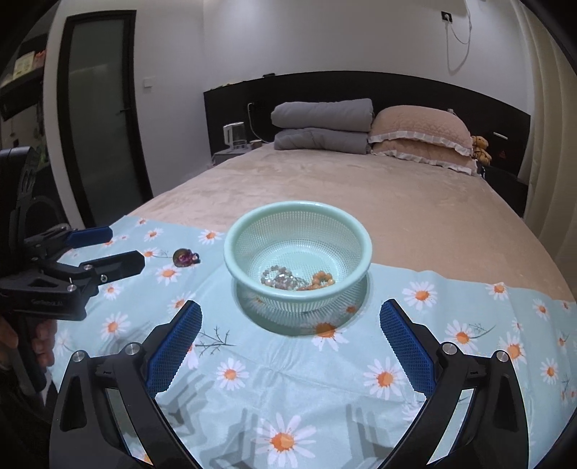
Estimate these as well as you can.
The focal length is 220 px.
Tell me the distance from the viewpoint to the spot at pixel (263, 389). -> Around 206mm.
So is the spot at pixel (351, 97) further from the camera than 700mm, would you say? -> yes
Quick one: depth of the spot at pixel (318, 354)? -> 238mm, roughly.
Out of the spot at pixel (401, 131) and the spot at pixel (161, 155), which is closer in? -> the spot at pixel (401, 131)
Is it the spot at pixel (243, 391) or the spot at pixel (284, 246) that's closer to the camera? -> I'd say the spot at pixel (243, 391).
how far the spot at pixel (318, 354) from the spot at pixel (284, 246) -> Roughly 213mm.
